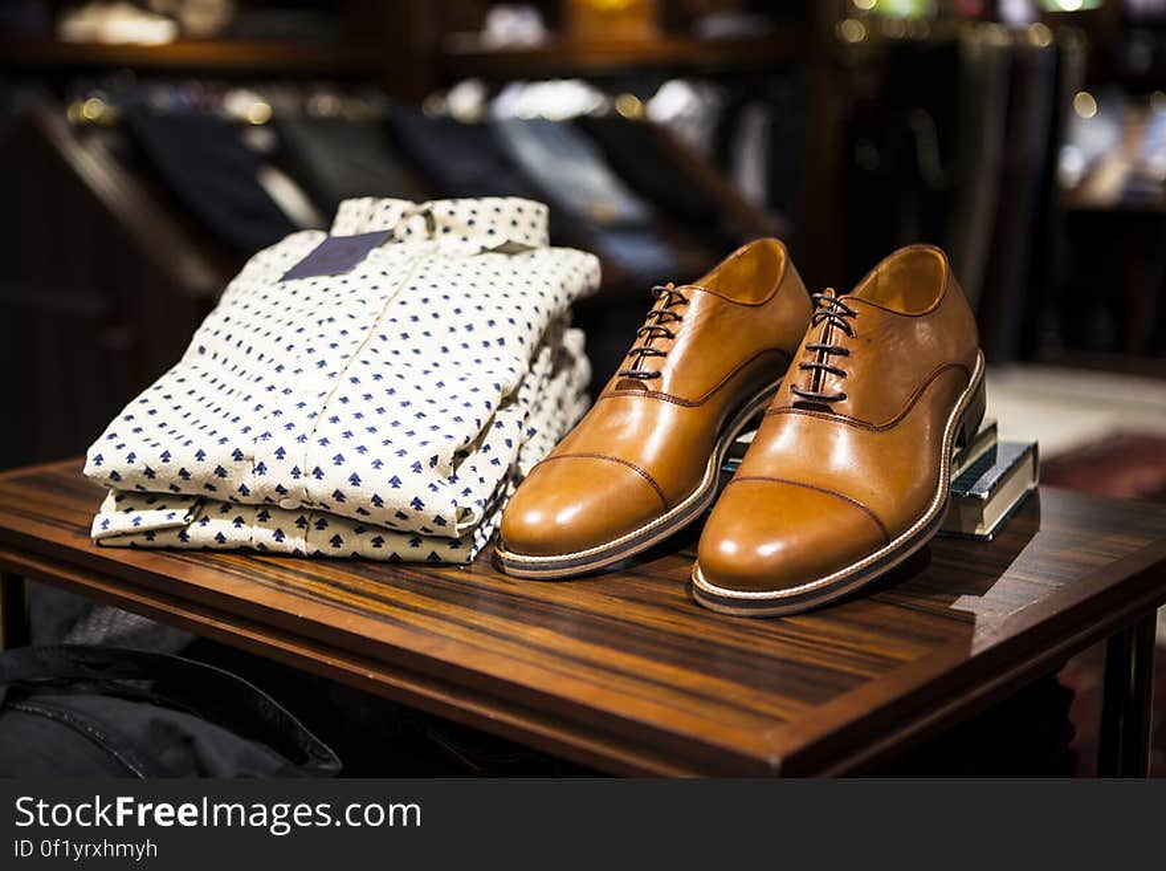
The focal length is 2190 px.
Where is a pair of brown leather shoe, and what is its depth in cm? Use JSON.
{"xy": [803, 454], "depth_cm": 123.7}
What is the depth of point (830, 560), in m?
1.202
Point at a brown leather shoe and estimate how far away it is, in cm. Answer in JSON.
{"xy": [849, 444], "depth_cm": 123.8}
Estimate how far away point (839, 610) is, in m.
1.227
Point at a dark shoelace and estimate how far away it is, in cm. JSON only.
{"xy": [826, 346], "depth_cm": 126.4}
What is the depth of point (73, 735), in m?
1.220
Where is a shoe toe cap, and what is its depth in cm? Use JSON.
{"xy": [782, 537], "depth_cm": 119.1}
